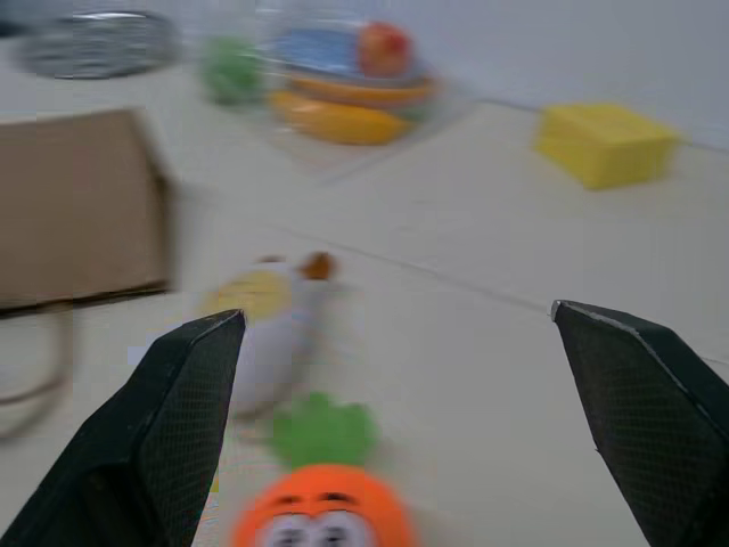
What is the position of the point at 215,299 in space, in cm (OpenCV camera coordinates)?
(-7.3, 1.4, 22.9)

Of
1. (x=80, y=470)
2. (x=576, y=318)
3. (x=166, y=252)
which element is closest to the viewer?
(x=80, y=470)

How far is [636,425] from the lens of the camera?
0.241ft

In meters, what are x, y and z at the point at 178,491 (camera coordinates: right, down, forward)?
(-0.027, 0.033, 0.067)

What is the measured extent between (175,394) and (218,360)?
19mm

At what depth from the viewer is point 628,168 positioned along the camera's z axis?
0.431m

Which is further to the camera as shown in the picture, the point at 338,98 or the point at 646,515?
the point at 338,98

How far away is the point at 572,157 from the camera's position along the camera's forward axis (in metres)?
0.451

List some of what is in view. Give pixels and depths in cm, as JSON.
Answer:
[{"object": "orange plush carrot", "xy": [326, 520], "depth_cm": 14.9}]

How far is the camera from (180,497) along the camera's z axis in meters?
0.067

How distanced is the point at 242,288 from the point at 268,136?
0.915 feet

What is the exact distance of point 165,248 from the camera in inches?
12.63

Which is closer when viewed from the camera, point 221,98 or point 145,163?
point 145,163

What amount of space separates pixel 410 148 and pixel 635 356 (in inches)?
16.54

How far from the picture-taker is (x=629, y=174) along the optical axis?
1.438 feet

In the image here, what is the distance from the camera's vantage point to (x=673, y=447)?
0.064 metres

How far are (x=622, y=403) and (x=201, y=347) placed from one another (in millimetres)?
73

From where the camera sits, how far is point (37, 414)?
0.226 m
